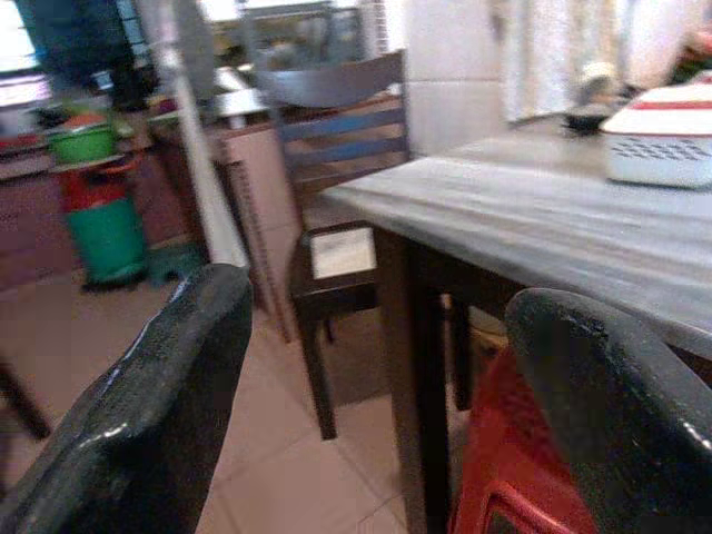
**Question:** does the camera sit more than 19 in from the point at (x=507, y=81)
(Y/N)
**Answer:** Y

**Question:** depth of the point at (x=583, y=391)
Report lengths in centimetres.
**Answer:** ~7.6 cm

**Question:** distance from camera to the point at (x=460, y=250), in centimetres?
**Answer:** ~39.4 cm

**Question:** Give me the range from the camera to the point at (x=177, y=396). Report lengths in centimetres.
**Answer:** ~6.2 cm

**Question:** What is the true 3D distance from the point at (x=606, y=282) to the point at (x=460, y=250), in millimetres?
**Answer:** ~122 mm

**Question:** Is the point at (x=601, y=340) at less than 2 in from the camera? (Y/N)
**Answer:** N

